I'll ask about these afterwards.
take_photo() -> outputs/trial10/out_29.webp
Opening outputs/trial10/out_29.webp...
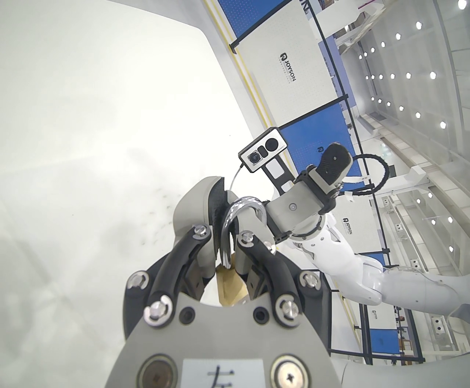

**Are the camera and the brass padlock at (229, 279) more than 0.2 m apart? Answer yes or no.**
No

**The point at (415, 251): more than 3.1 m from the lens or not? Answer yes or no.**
Yes

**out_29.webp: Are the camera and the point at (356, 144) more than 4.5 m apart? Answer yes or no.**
No

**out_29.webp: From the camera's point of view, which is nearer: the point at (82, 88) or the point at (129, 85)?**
The point at (82, 88)

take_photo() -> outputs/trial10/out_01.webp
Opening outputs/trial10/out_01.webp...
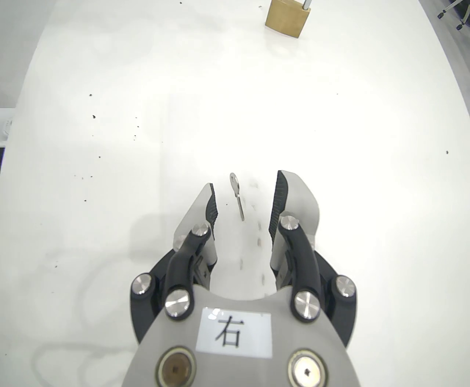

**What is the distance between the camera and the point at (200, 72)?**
Approx. 0.18 m

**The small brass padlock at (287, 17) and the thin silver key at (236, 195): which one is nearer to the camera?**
The thin silver key

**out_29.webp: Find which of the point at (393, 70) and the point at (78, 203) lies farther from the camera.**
The point at (393, 70)

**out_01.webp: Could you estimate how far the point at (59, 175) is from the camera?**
Approx. 0.15 m

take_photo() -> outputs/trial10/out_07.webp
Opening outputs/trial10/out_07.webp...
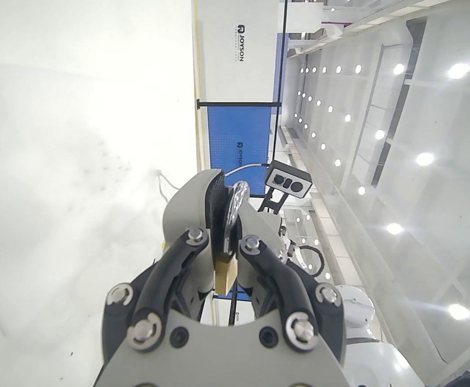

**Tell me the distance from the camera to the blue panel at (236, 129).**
Approx. 3.12 m

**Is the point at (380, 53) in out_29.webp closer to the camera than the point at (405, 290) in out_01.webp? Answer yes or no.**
No

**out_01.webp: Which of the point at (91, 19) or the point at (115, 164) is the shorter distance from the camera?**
The point at (115, 164)

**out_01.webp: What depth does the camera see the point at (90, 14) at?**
Approx. 0.18 m

